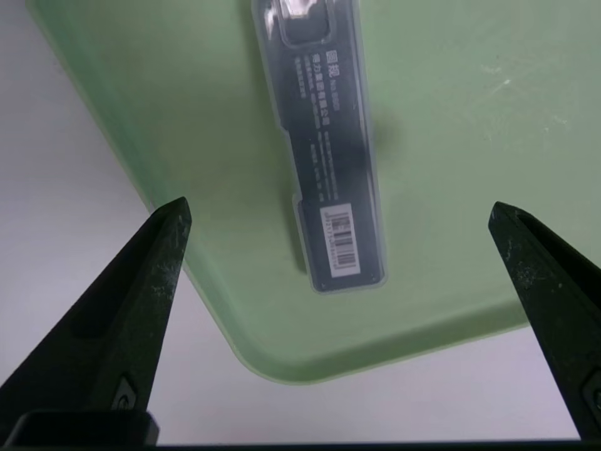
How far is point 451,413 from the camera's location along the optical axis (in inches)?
9.32

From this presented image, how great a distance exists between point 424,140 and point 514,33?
0.050m

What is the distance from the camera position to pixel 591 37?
0.149 m

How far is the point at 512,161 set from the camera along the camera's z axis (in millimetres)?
170

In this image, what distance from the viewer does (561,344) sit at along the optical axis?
0.087 metres

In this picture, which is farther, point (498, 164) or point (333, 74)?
point (498, 164)

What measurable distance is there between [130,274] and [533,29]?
162mm

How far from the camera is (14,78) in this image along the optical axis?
0.167 meters

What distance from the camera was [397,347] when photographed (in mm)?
212

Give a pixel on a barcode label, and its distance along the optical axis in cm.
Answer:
(340, 240), 17.4 cm

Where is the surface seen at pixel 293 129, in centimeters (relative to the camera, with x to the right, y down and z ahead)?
(-0.3, -3.6, 15.4)

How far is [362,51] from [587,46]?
86 mm

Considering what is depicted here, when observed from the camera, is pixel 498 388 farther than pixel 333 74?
Yes

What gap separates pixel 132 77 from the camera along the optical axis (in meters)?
0.162

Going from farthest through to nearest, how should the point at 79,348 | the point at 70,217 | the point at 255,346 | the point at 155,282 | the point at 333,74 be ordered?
the point at 255,346
the point at 70,217
the point at 333,74
the point at 155,282
the point at 79,348

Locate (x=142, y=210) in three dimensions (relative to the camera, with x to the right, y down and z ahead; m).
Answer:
(-0.074, -0.007, 0.189)

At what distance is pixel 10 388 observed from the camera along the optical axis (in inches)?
2.55

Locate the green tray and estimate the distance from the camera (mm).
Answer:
(473,126), 165 mm
